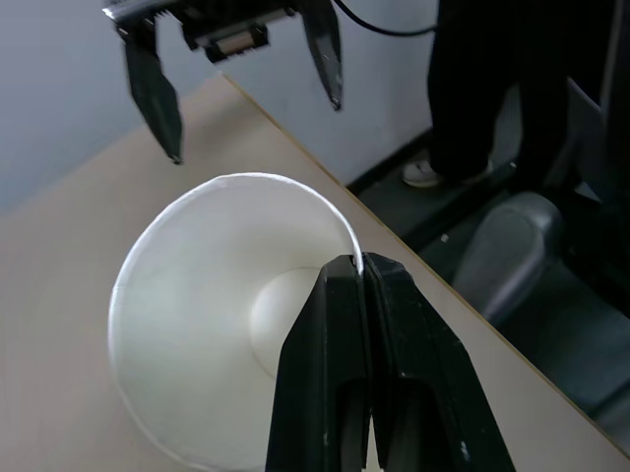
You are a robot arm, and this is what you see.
* **camera-nearest of pixel (141, 41) and pixel (168, 308):** pixel (168, 308)
* **3D distance between pixel (545, 390) and pixel (168, 308) (centimeters):** 28
* **front-most of pixel (172, 112), pixel (137, 312):** pixel (137, 312)
* **Distance (pixel (141, 41), pixel (137, 312)) (centimeters):** 14
* **sensor-to-pixel (545, 390) distance (centimeters):** 28
* **pixel (191, 297) camera depth (centimeters):** 14
* **measured depth of pixel (234, 313) (centimeters):** 15
